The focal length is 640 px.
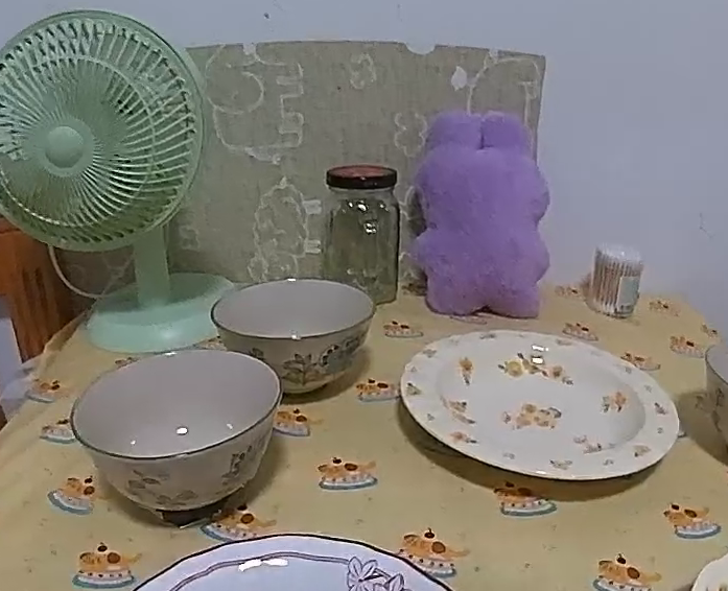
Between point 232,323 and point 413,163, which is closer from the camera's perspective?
point 232,323

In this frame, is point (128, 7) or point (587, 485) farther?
point (128, 7)

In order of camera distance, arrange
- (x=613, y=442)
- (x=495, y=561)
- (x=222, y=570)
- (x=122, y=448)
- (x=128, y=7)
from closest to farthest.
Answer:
(x=222, y=570) → (x=495, y=561) → (x=122, y=448) → (x=613, y=442) → (x=128, y=7)

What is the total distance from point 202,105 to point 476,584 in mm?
402

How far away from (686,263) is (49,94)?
0.739 m

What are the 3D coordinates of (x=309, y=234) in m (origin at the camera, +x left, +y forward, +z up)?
(0.062, 0.744, 0.072)

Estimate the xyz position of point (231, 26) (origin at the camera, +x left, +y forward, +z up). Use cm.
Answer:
(13.9, 65.4, 30.3)

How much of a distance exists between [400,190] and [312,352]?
0.333 meters

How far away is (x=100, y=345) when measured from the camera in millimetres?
596

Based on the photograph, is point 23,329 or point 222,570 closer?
point 222,570

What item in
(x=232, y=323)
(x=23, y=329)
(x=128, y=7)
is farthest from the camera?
(x=23, y=329)

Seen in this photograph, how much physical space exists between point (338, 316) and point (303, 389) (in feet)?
0.257

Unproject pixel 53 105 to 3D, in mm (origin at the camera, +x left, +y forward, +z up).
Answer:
(239, 457, 165)

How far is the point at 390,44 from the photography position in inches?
26.42

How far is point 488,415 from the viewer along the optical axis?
46.6 cm

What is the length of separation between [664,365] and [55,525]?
538 millimetres

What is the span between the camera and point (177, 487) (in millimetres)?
318

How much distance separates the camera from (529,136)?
2.267 feet

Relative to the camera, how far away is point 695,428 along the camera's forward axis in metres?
0.467

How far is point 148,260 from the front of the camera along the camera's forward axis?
620mm

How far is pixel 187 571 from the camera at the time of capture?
280 millimetres

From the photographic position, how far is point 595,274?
0.693 meters

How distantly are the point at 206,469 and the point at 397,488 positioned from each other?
0.133 m
